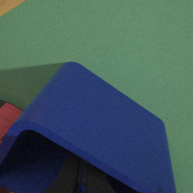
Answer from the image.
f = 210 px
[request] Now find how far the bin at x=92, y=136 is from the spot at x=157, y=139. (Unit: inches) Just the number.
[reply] 2.1
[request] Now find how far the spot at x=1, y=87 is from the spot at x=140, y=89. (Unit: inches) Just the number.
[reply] 4.3
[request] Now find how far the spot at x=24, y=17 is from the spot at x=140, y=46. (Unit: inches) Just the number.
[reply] 3.1
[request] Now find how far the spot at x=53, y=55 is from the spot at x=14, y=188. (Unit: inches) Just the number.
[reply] 3.4
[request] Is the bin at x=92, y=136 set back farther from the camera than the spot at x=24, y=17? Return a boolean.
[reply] False
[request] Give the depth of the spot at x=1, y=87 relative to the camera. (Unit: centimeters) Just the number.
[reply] 16.8
